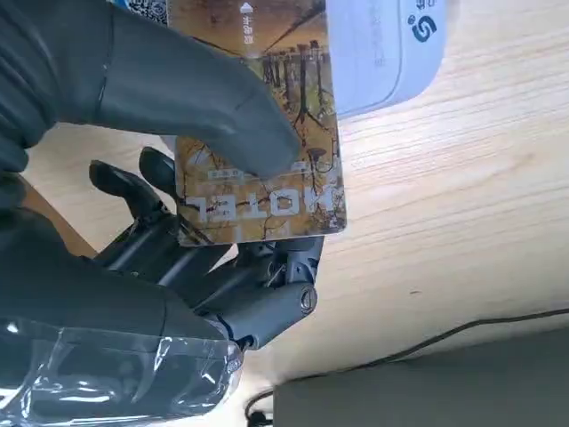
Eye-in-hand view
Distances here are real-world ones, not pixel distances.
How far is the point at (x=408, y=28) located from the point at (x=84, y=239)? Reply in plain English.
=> The point at (x=408, y=28) and the point at (x=84, y=239) are 233 mm apart.
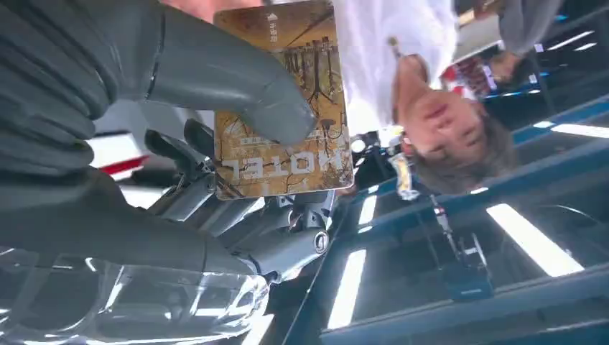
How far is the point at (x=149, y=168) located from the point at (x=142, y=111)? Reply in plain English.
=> The point at (x=149, y=168) and the point at (x=142, y=111) are 269 mm apart.
